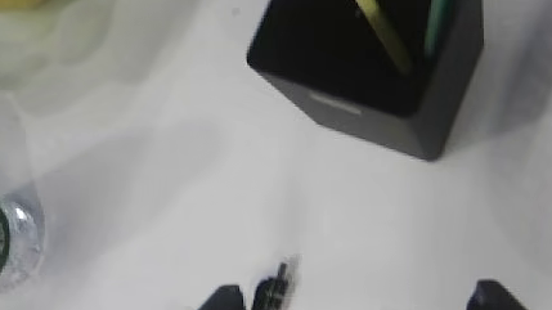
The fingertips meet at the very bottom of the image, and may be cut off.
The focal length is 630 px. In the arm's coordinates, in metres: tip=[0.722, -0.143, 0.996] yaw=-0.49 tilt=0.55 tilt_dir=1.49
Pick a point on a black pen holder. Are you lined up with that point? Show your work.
Black pen holder: at (317, 48)
Where the gripper would land: (438, 244)
Gap right in the picture ≈ -0.054 m
Gap up in the picture ≈ 0.096 m
Picture right, in the arm's axes = (cos(yaw), sin(yaw)) = (cos(-0.49), sin(-0.49)) = (0.882, -0.471)
Picture up, in the arm's axes = (-sin(yaw), cos(yaw)) = (0.471, 0.882)
Move = gap right × picture right + gap up × picture up = -0.054 × (0.882, -0.471) + 0.096 × (0.471, 0.882) = (-0.002, 0.110) m
Goal = tip + move = (0.722, -0.143) + (-0.002, 0.110) = (0.720, -0.033) m
Length of the move = √((-0.002)² + 0.110²) = 0.110 m
Lined up (within 0.02 m)? 0.110 ≥ 0.02, so no
